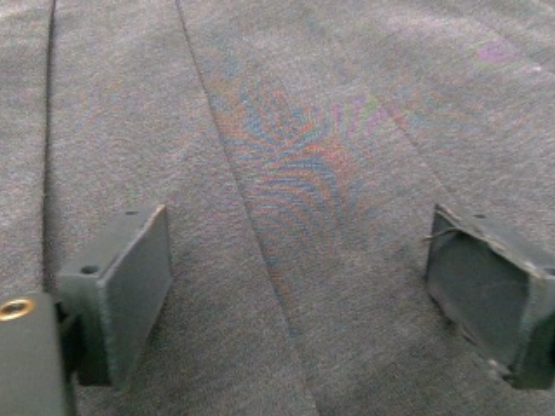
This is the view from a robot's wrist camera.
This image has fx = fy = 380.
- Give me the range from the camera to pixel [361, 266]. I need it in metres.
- About 0.107 m
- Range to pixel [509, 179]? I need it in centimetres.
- About 12.1 cm
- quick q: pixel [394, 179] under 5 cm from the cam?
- No
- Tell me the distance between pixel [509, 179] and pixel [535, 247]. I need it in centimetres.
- About 5.9 cm
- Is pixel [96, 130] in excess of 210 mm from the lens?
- No
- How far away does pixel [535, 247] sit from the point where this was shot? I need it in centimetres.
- About 7.1 cm
